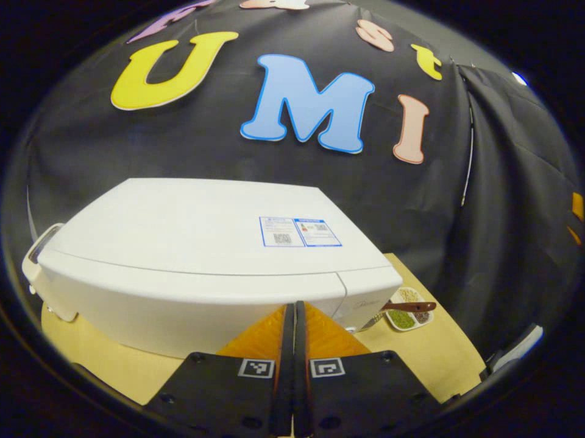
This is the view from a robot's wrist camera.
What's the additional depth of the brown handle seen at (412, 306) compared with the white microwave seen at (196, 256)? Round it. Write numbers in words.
nine centimetres

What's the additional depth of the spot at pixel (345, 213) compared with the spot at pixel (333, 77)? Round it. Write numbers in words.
twenty centimetres

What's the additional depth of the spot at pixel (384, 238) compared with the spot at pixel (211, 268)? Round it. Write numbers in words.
fifty-two centimetres

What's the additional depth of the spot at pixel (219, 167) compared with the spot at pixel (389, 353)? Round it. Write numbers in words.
thirty-nine centimetres

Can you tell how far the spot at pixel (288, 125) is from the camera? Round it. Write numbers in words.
forty-five centimetres

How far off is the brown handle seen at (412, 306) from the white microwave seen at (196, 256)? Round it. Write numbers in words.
thirty-three centimetres

